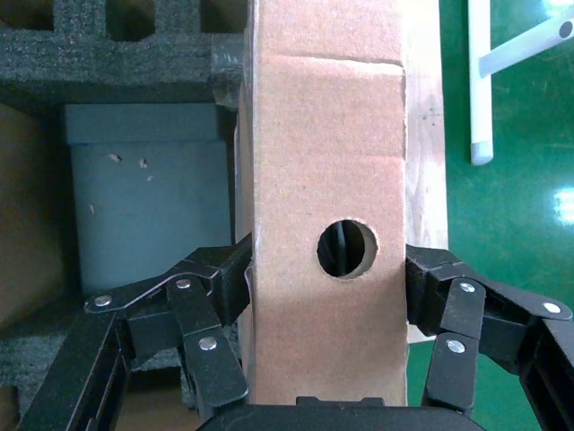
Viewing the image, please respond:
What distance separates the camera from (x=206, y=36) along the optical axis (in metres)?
0.341

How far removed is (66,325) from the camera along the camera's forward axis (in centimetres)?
35.8

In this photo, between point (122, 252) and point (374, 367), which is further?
point (122, 252)

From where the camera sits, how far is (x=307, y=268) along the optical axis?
12.6cm

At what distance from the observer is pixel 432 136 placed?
1019mm

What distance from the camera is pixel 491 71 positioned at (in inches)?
40.89

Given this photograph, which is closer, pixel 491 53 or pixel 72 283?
pixel 72 283

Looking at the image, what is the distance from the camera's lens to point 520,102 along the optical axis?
3.681 feet

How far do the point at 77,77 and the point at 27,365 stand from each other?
0.245 meters

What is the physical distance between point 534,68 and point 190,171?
1134 millimetres

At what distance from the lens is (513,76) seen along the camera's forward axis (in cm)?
110.9

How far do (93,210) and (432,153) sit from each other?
0.855 meters

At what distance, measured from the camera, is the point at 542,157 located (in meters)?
1.155

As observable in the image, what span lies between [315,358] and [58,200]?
1.369 feet

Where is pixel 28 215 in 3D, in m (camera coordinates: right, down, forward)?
(-0.258, 0.001, 0.394)

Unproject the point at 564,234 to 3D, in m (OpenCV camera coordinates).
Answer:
(0.878, 0.061, 1.203)

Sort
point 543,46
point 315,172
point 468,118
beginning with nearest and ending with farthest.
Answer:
point 315,172
point 543,46
point 468,118

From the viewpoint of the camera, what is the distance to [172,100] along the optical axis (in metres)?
0.393

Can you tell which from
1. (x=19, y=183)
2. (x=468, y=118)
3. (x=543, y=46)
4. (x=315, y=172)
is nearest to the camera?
(x=315, y=172)

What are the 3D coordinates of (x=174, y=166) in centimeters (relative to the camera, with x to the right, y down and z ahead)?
(-12.4, -5.4, 43.7)

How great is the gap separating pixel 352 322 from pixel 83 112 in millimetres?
375

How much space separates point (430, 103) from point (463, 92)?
157mm

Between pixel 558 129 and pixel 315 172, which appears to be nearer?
pixel 315 172
